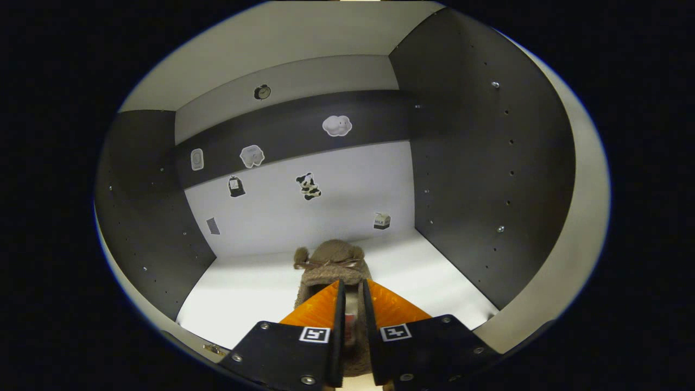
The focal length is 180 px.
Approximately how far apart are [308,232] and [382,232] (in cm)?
16.0

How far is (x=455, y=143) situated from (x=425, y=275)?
0.222 m

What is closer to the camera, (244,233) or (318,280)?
(318,280)

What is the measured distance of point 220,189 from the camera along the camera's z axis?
28.7cm

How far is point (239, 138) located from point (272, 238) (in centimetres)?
24.2

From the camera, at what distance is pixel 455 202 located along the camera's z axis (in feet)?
0.687

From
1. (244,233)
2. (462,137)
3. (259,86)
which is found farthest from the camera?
(244,233)

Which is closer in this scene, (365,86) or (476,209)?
(476,209)

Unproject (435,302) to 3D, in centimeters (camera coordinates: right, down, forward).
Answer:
(11.8, 15.7, 17.5)

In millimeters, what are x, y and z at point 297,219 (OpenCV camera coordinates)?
(-101, 45, 335)

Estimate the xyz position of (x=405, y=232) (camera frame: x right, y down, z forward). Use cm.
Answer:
(12.7, 8.2, 36.9)

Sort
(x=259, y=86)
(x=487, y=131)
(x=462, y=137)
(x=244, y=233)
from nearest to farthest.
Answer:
(x=487, y=131) → (x=462, y=137) → (x=259, y=86) → (x=244, y=233)

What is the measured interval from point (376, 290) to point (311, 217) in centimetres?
24.3

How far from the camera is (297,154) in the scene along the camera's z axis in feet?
0.957

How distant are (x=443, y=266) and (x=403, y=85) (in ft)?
1.196

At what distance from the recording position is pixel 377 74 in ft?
0.823

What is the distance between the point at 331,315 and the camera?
3.24 inches

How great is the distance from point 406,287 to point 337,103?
14.27 inches

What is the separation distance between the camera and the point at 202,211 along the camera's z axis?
293mm

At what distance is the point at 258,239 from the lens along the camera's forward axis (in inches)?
13.28

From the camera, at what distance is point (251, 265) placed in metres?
0.315

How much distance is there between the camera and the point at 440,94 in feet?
0.534
